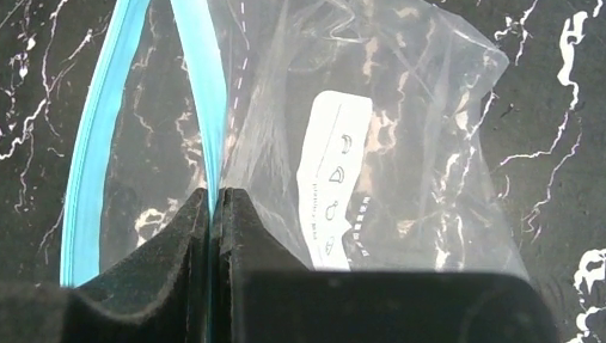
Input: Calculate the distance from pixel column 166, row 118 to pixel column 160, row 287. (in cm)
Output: About 29.2 cm.
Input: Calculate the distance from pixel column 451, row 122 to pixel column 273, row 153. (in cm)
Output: About 11.9 cm.
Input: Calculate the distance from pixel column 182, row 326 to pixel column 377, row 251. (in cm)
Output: About 27.3 cm.
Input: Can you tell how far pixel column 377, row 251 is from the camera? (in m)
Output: About 0.346 m.
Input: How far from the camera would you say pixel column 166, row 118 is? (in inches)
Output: 14.0 in.
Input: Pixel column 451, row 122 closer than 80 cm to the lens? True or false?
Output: True.
